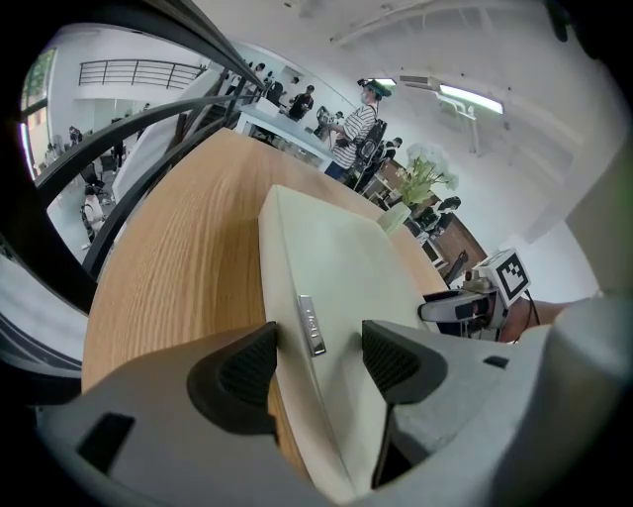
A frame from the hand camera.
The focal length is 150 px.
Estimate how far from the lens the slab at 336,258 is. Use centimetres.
Close to 12.3 cm.
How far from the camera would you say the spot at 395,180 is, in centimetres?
Roughly 369.8 cm from the viewpoint.
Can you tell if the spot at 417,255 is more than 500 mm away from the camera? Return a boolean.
True
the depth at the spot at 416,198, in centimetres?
31.8 cm.
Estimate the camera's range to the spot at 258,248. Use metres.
Somewhere near 0.173 m.
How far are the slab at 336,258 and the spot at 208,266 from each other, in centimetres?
~12.1 cm
